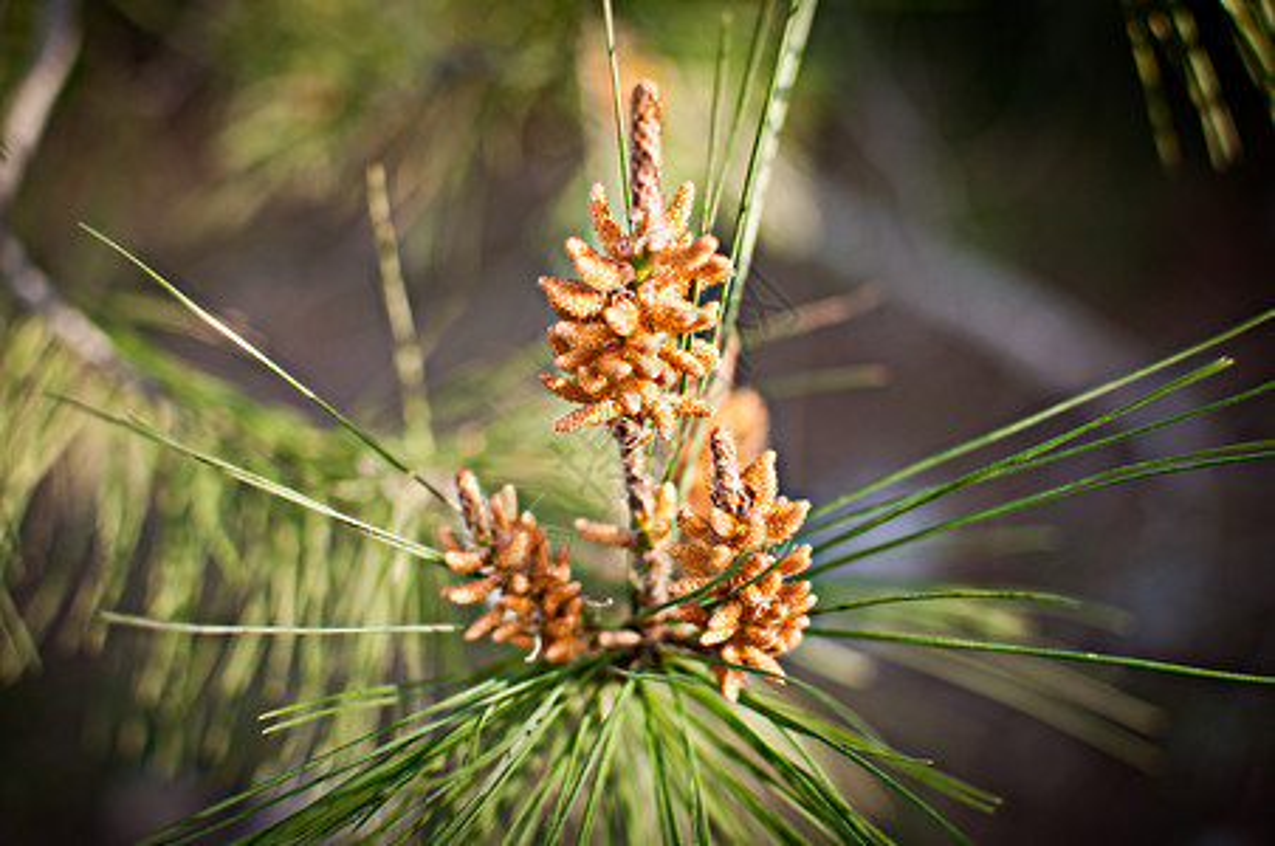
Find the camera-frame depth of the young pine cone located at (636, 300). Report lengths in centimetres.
17 cm, roughly.
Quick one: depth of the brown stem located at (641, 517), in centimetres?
Its depth is about 18 cm.
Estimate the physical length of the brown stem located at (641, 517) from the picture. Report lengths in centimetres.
around 4 cm
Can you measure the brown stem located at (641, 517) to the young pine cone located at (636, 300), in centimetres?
Close to 4 cm.
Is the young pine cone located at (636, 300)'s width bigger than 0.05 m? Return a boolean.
false
